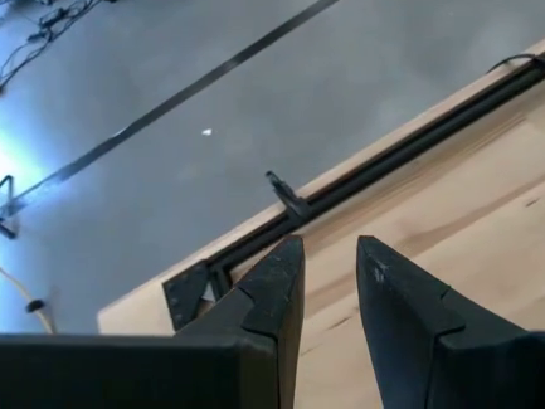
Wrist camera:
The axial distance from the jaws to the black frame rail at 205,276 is 12 inches.
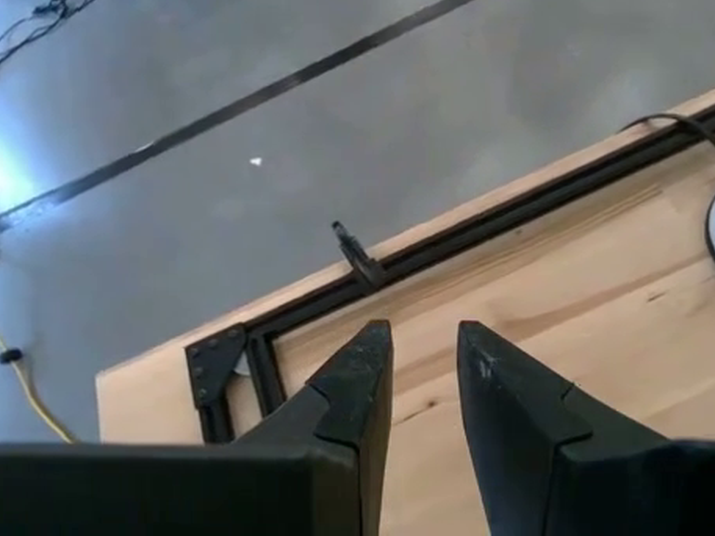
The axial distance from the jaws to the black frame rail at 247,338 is 12 inches.
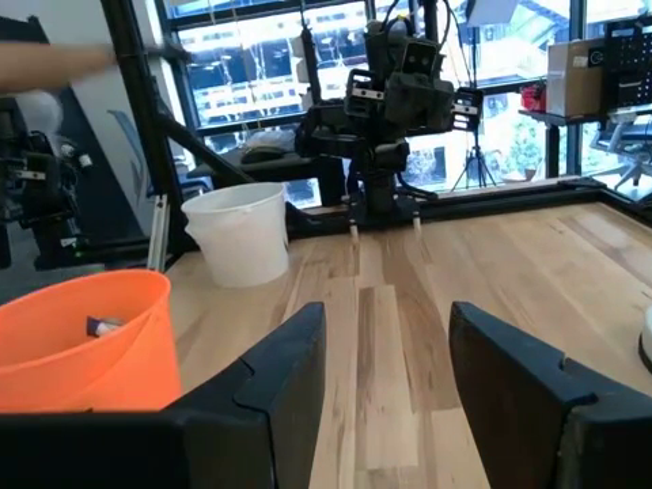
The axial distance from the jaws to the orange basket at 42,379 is 5 inches.
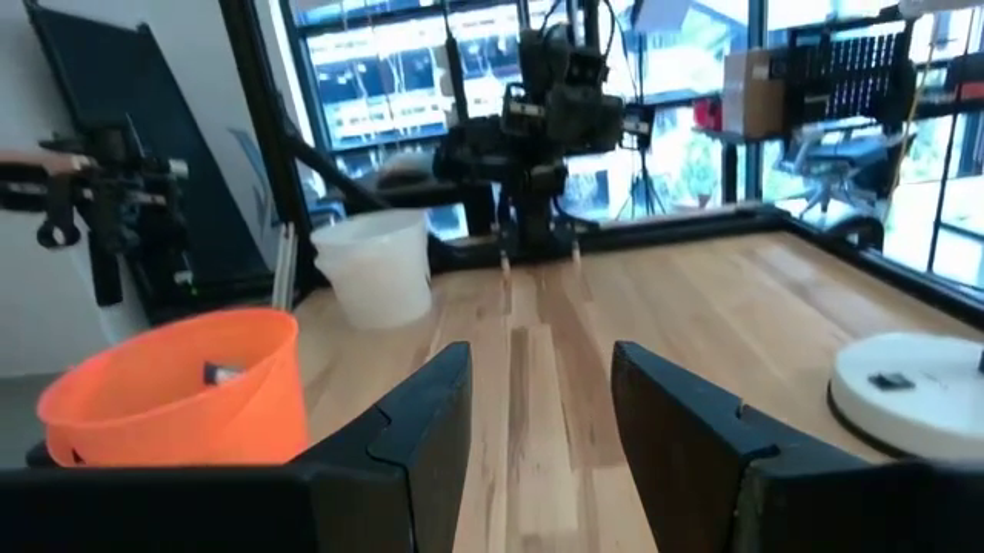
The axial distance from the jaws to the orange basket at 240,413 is 6 inches.
